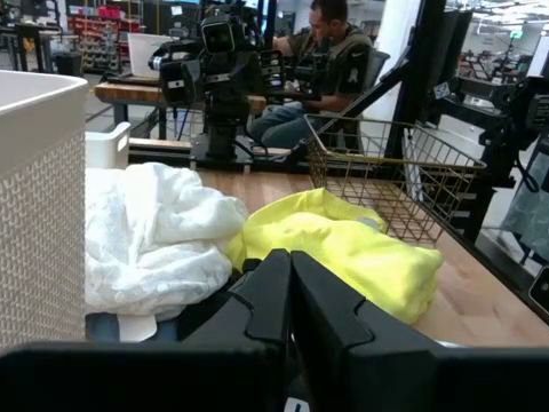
Checking: how far is the spot at pixel [12, 101] from my camera right now in meters?
0.205 metres
The spot at pixel [13, 270] — depth in meters?
0.149 metres
Please report the distance between the lens and the spot at pixel [30, 115]. Report lengths in meters.
0.139 metres
How far off is the spot at pixel [196, 325] from whoever took this picture in meters?
0.328 metres
